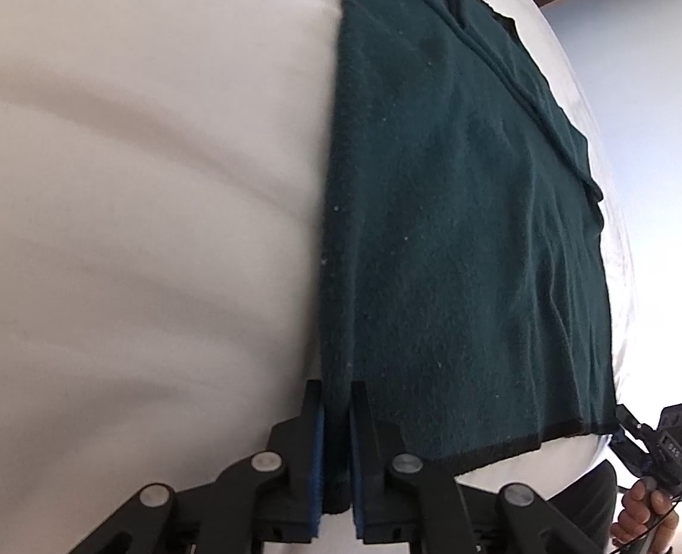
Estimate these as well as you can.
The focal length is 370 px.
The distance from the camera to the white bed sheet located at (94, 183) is 8.5 cm.
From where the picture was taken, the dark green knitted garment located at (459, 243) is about 17.8 cm away.
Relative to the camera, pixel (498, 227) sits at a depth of 20.9 cm.
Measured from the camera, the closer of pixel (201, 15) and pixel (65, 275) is pixel (65, 275).
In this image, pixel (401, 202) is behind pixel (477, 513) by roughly 9.1 cm.
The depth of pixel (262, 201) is 11.9 cm.
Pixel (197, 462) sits 8.5 cm from the camera.
